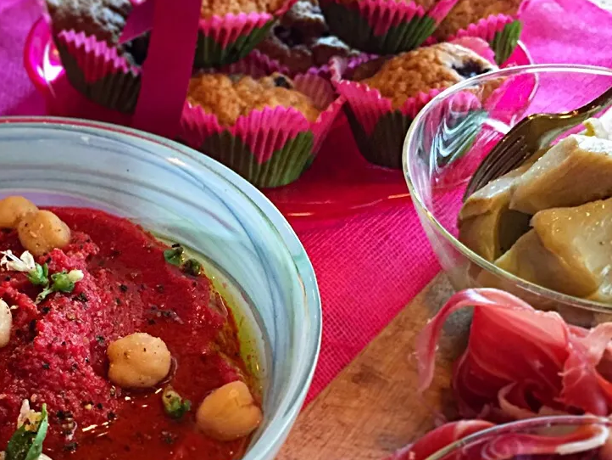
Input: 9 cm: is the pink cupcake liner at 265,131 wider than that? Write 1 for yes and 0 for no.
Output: 0
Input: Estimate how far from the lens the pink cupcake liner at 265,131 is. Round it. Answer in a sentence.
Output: I'd estimate 41 cm.
